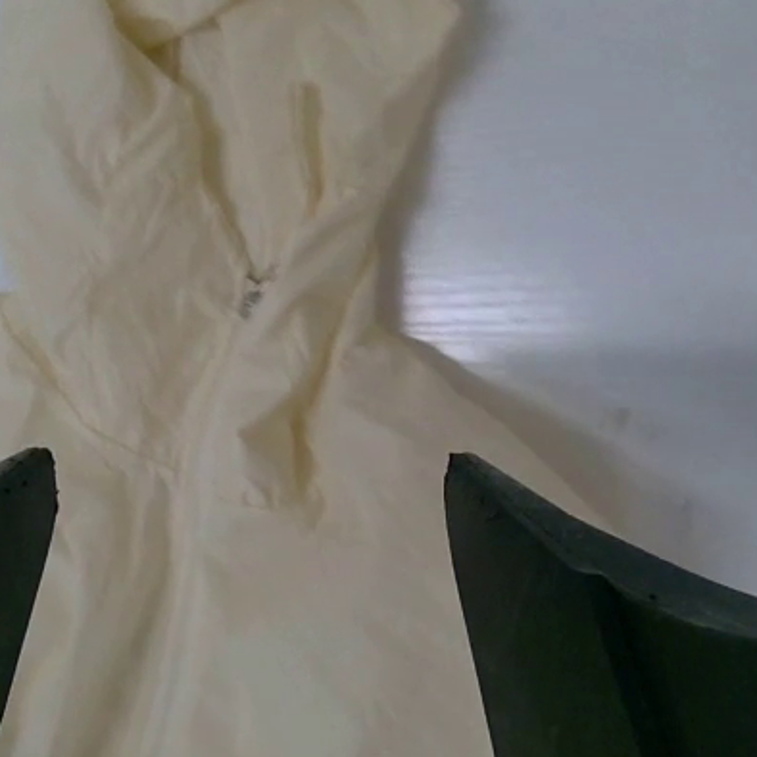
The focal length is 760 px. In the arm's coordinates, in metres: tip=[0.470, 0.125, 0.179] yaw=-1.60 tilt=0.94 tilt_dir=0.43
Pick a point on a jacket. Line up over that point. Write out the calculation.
Jacket: pixel (221, 646)
Where the gripper would land: (472, 402)
Offset right in the picture ≈ -0.113 m
Offset up in the picture ≈ -0.118 m
Picture right, in the arm's axes = (cos(yaw), sin(yaw)) = (cos(-1.60), sin(-1.60)) = (-0.029, -1.000)
Picture up, in the arm's axes = (-sin(yaw), cos(yaw)) = (1.000, -0.029)
Move = offset right * picture right + offset up * picture up = -0.113 * (-0.029, -1.000) + (-0.118) * (1.000, -0.029) = (-0.115, 0.116) m
New position = tip + move = (0.470, 0.125) + (-0.115, 0.116) = (0.355, 0.241) m
Length of the move = sqrt((-0.115)^2 + 0.116^2) = 0.163 m
Already lined up (within 0.02 m)? 0.163 >= 0.02, so no
